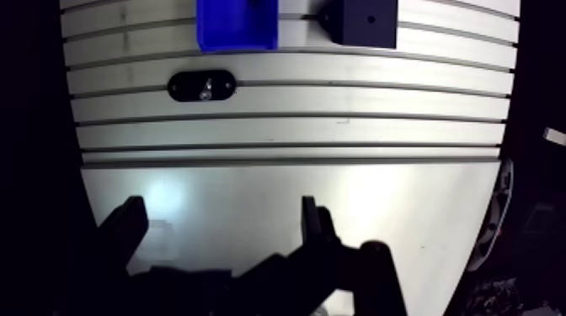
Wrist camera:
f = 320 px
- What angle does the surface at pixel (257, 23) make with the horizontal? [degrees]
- approximately 5 degrees
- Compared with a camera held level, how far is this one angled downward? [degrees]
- approximately 68 degrees
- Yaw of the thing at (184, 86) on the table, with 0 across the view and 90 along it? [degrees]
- approximately 1 degree
